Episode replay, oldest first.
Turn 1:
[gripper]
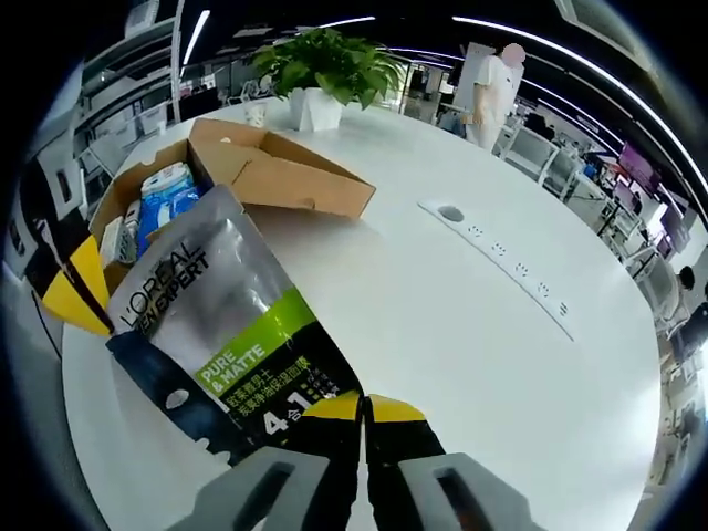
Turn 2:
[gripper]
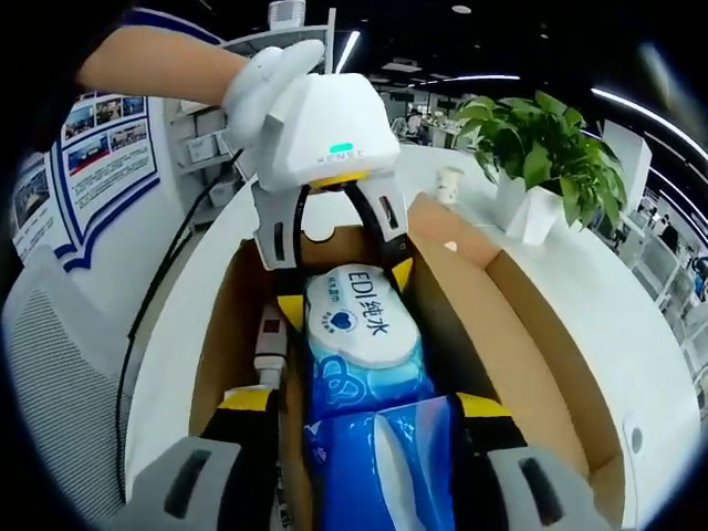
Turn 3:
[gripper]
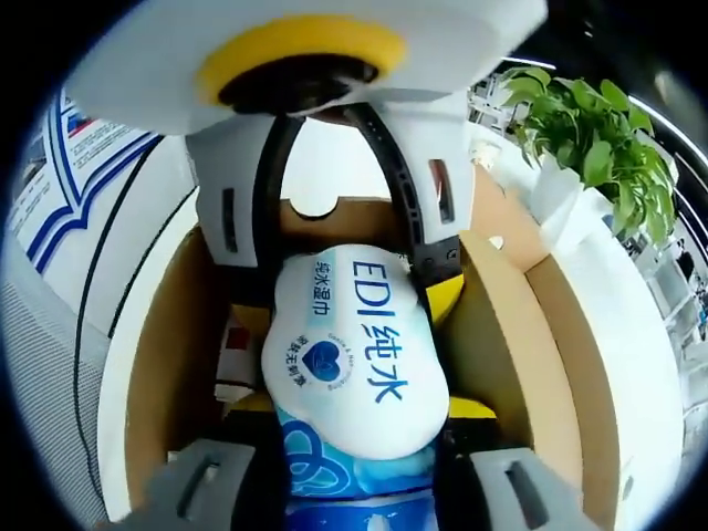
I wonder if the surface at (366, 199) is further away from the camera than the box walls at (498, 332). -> yes
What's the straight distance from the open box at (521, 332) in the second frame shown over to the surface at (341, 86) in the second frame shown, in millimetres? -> 259
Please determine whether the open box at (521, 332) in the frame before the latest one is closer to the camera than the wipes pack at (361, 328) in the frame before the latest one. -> no
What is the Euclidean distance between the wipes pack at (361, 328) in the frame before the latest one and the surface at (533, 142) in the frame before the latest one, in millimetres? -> 398
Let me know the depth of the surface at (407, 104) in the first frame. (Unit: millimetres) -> 3978
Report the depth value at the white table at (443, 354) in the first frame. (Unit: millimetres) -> 178
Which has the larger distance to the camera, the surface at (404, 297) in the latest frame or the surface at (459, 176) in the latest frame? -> surface at (404, 297) in the latest frame
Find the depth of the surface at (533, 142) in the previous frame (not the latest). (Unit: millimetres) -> 252
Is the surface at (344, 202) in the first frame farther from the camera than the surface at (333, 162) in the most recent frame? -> no
